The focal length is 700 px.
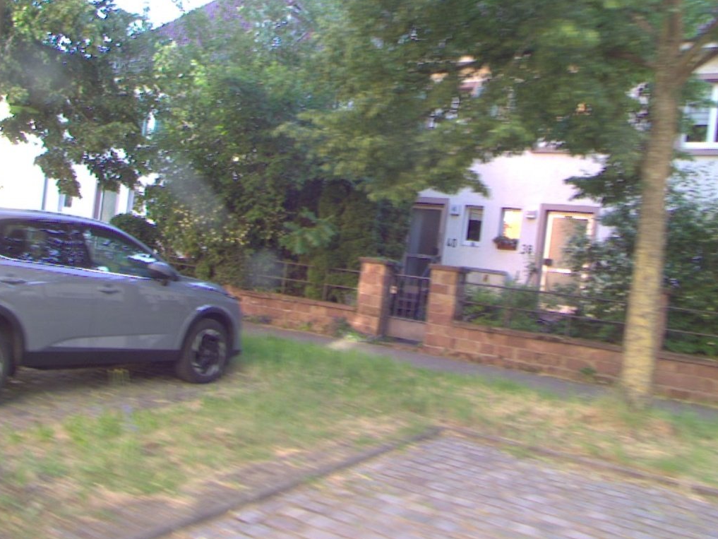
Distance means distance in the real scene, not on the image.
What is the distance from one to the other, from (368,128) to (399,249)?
5773mm

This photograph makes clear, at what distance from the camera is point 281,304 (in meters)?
14.2

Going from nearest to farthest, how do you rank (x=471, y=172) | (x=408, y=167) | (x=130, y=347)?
(x=130, y=347), (x=471, y=172), (x=408, y=167)

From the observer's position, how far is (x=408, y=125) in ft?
28.6

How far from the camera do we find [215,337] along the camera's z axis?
25.5 feet

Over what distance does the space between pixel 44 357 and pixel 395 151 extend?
14.7 feet

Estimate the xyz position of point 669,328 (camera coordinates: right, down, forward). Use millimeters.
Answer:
(4878, 900, 11050)

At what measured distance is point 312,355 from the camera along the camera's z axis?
374 inches

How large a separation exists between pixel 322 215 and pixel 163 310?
24.1 feet

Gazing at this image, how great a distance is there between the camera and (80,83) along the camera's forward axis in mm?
14543

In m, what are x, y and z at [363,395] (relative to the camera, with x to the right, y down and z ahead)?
(0.04, 1.30, 7.43)

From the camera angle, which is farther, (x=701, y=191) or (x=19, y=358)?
(x=701, y=191)

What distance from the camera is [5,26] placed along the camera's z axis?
3561mm

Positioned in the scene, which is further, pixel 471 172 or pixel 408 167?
pixel 408 167

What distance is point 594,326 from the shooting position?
1172cm

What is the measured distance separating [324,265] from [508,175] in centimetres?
516

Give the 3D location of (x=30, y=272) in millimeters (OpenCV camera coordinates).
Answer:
(-2763, 22, 5789)

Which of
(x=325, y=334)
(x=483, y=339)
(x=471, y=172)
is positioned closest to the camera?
(x=471, y=172)

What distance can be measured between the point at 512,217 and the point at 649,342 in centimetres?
911

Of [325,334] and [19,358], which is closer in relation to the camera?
[19,358]

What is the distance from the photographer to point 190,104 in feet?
43.9

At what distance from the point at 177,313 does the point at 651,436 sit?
4891 mm

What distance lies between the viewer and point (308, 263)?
14791 millimetres
